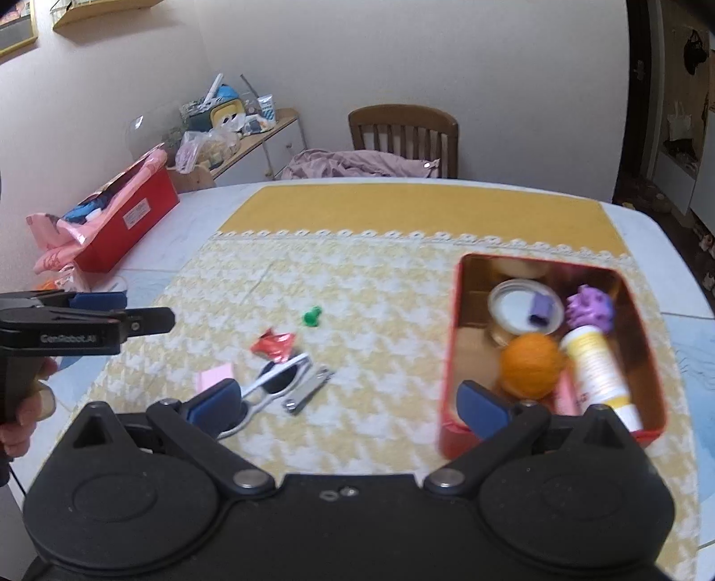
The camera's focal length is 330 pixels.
<question>From the camera's point of view, is the orange ball at [530, 364] or the red box at [133, 223] farther away?
1) the red box
2) the orange ball</question>
<answer>1</answer>
<question>How far back from the lens is the wooden chair at [405, 129]?
1) 107 cm
2) 222 cm</question>
<answer>1</answer>
<question>what is distance of the purple spiky ball at [590, 308] to the camera
1) 97 cm
2) 49 cm
3) 25 cm
4) 192 cm</question>
<answer>3</answer>
<question>depth check: the white tube at [596, 372] beyond the round lid at [518, 308]?
1) Yes
2) No</question>
<answer>2</answer>
<question>need distance the round lid at [518, 308] to the sunglasses at [272, 389]
1) 46 cm
2) 25 cm</question>
<answer>2</answer>
<question>Tell me how far into the scene the metal nail clipper at [308, 389] sits, measured from the camera.
1) 7 cm
2) 30 cm
3) 14 cm</question>
<answer>2</answer>
<question>Which is the more faraway one, the surface at [153, 65] or the sunglasses at [272, 389]?
1) the surface at [153, 65]
2) the sunglasses at [272, 389]</question>
<answer>1</answer>
